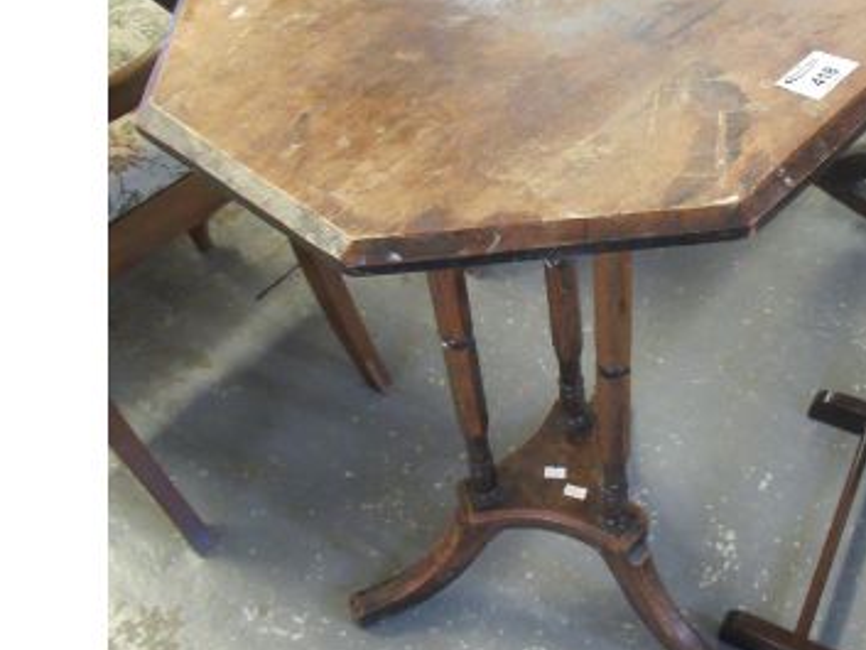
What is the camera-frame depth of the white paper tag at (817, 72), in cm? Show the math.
Opposite edges: (775, 84), (858, 63)
Real size across the view ≈ 7.1 cm
Size in the image = √((858 - 775)² + (84 - 63)²) = 86 px
Focal length ≈ 950 px
Depth = focal length × real size / size in the image = 950 × 7.1 / 86 = 78.4 cm
